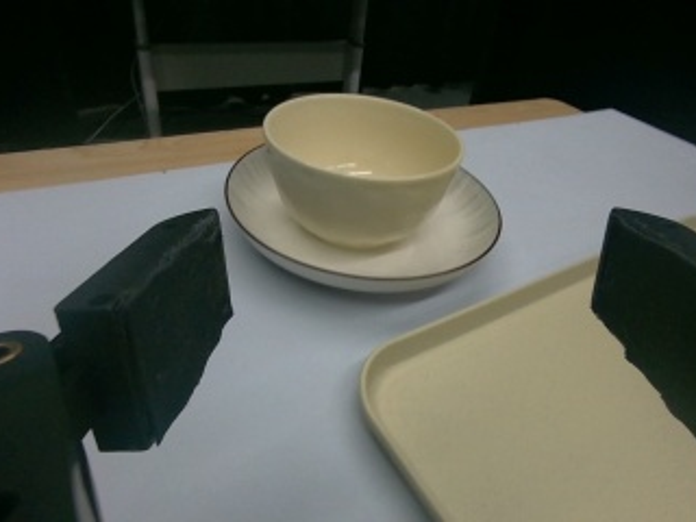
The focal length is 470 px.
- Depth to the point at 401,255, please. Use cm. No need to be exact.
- 31 cm
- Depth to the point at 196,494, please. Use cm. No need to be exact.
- 18 cm
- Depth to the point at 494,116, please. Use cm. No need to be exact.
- 60 cm
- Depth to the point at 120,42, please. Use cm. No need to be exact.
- 162 cm
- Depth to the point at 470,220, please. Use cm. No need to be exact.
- 33 cm
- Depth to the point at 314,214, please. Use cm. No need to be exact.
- 27 cm
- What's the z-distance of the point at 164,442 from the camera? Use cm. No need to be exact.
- 20 cm
